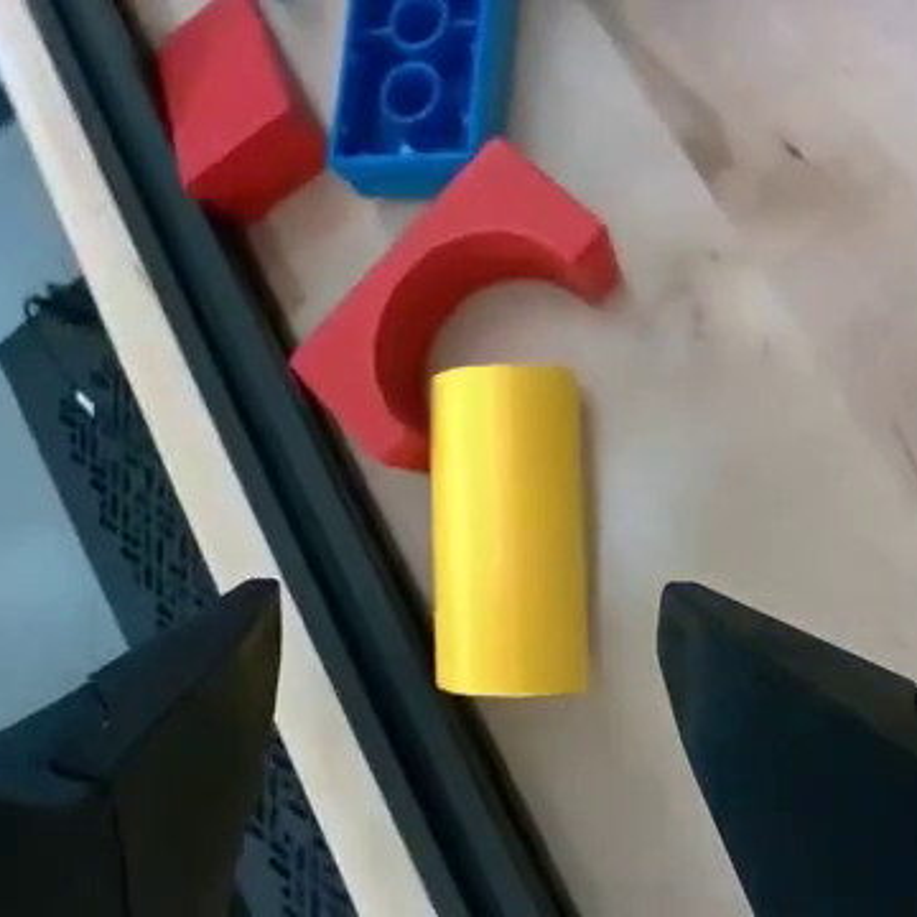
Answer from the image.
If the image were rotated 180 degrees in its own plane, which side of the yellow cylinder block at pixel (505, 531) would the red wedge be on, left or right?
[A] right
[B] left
A
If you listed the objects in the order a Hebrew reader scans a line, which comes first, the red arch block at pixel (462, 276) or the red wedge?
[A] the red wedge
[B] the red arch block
B
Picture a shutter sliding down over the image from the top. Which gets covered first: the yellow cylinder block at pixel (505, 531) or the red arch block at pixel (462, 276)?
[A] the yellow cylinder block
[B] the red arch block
B
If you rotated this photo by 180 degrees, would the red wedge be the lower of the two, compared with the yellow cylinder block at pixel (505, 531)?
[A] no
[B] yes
B
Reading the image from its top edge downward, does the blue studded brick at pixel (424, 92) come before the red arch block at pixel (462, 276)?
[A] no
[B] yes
B
